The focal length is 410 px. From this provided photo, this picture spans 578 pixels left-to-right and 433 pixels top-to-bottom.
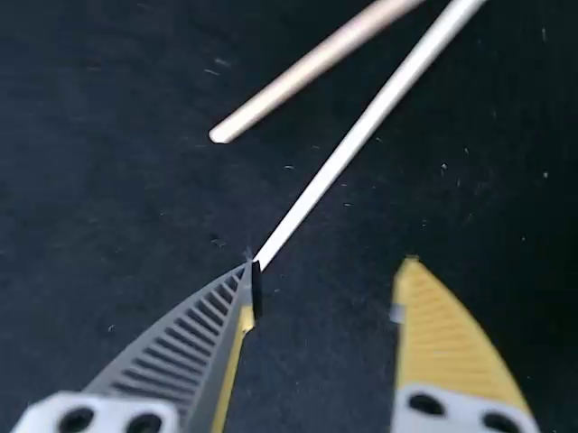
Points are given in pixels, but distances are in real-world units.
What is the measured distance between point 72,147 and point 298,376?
0.134 meters

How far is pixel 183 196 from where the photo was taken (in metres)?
0.165

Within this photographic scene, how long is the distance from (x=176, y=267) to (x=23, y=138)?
0.082 meters

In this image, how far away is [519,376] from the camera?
164 mm

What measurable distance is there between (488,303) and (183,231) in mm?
123

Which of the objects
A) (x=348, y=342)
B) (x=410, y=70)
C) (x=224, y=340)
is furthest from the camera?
(x=348, y=342)

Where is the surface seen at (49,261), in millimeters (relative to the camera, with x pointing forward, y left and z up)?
(182, 101, -22)

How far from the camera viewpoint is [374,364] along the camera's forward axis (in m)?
0.172

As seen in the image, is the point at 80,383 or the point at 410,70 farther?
the point at 80,383

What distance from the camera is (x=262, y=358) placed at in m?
0.178

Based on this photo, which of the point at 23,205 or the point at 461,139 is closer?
the point at 461,139

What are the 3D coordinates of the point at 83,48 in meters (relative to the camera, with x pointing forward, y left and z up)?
(0.156, 0.074, 0.062)

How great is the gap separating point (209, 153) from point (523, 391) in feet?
0.516

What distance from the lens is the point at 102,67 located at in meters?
0.157

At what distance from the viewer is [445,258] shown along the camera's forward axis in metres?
0.156

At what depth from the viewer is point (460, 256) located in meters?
0.155

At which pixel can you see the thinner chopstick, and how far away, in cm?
(361,126), 14.9 cm

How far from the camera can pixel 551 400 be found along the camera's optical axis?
0.165m
